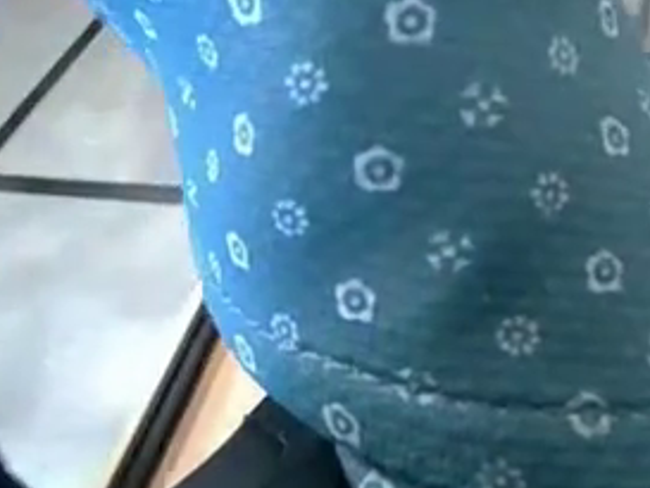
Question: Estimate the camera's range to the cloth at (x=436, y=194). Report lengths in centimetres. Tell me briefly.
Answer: The cloth at (x=436, y=194) has a depth from the camera of 6.8 centimetres.

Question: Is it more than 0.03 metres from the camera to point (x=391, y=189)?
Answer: yes

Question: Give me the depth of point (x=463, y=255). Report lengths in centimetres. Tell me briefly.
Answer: The range from the camera to point (x=463, y=255) is 6.8 centimetres.

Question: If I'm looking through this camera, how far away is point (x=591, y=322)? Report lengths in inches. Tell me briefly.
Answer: From the lens, point (x=591, y=322) is about 2.7 inches away.

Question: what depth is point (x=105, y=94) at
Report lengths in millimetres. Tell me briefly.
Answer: The depth of point (x=105, y=94) is 2483 millimetres.

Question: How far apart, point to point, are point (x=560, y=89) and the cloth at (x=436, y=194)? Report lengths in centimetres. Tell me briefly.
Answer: The Euclidean distance from point (x=560, y=89) to the cloth at (x=436, y=194) measures 1.5 centimetres.

